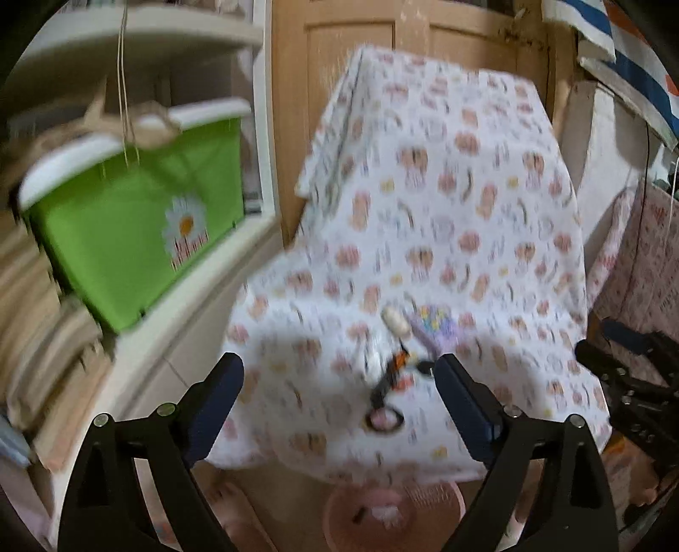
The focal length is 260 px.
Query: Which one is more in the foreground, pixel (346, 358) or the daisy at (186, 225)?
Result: Pixel (346, 358).
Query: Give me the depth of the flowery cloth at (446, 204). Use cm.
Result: 29 cm.
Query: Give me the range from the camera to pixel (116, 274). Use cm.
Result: 25 cm.
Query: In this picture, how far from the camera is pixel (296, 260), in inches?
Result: 13 in.
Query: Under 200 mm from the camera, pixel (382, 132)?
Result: No.
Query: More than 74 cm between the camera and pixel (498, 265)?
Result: No.
